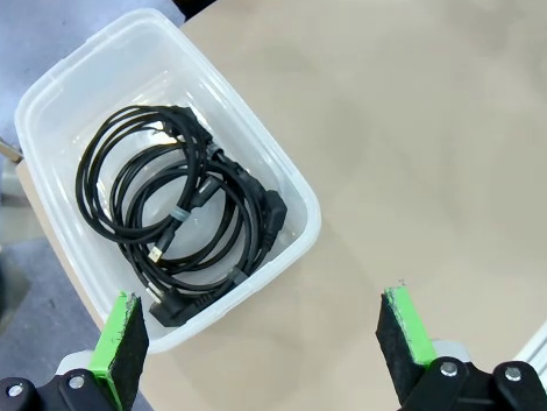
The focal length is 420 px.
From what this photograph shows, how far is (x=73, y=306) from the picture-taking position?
138.7 centimetres

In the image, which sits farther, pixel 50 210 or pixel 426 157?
pixel 426 157

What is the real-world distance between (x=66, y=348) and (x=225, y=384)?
120.5cm

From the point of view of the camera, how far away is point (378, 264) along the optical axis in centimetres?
43.3

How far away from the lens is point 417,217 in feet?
1.448

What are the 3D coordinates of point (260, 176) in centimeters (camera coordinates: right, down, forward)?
(-1.5, -3.2, 46.8)

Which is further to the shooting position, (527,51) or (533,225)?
(527,51)

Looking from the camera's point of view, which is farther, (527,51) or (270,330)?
(527,51)

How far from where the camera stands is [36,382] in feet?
4.304

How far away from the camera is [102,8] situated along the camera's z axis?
1769 millimetres

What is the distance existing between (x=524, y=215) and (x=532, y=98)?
0.525 feet

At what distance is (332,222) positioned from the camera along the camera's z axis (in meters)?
0.451

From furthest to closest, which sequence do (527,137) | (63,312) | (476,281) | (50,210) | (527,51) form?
(63,312), (527,51), (527,137), (476,281), (50,210)

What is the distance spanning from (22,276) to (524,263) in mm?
1644

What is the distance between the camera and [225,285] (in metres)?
0.409

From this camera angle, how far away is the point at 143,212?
1.557 feet

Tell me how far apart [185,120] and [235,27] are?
179 mm

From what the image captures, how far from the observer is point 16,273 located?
145.0 centimetres

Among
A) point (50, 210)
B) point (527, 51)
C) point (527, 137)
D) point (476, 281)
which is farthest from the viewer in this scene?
point (527, 51)

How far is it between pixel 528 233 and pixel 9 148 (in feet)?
5.723

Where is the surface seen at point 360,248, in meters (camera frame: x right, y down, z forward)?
(0.092, 0.046, 0.439)

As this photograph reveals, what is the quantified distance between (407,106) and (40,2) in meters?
2.226

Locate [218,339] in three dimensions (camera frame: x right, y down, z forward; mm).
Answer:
(-58, 142, 431)
